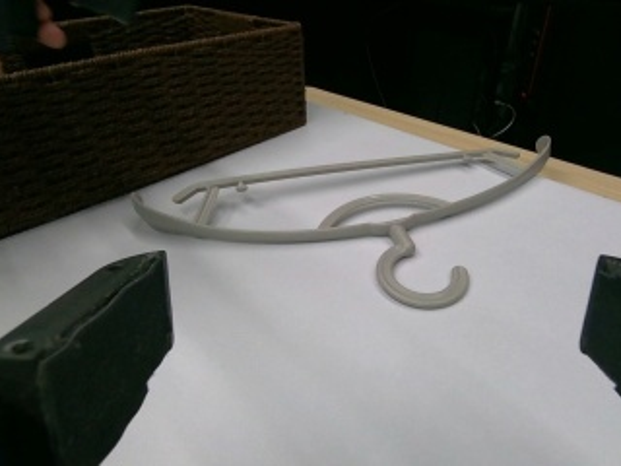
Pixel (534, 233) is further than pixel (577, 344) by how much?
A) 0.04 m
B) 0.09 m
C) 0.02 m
B) 0.09 m

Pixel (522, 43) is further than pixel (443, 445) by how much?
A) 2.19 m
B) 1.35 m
B) 1.35 m

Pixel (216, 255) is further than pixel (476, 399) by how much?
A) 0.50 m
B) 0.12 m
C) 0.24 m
B) 0.12 m

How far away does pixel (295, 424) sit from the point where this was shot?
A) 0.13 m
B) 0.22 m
B) 0.22 m

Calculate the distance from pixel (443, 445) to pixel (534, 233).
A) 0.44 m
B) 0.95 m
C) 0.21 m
C) 0.21 m

